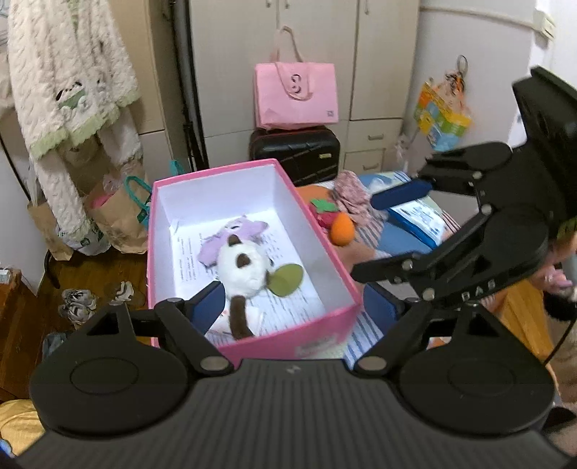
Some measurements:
pink box position in the image ... (317, 253)
viewer distance to the point at (401, 138) ... 52.4 inches.
camera range to the patterned cloth at (351, 195) ... 17.7 inches.
the black suitcase depth ... 39.8 inches.
